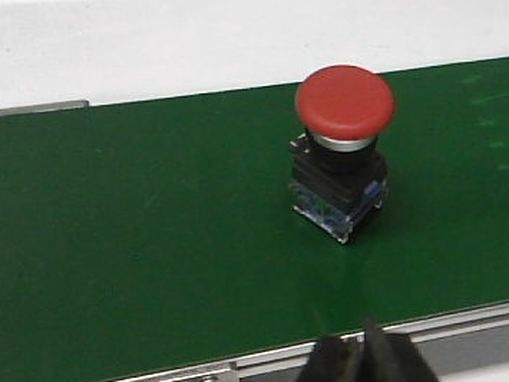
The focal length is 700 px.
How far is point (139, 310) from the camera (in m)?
0.297
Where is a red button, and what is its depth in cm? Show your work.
Pixel: (346, 104)
Edge pixels: (296, 102), (393, 102)
Size in the image = 393 - 296 = 97 px
True size: about 3.7 cm
Depth = focal length * true size / size in the image = 700 * 3.7 / 97 = 26.7 cm
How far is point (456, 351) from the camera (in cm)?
34.9
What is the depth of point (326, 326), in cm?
30.0
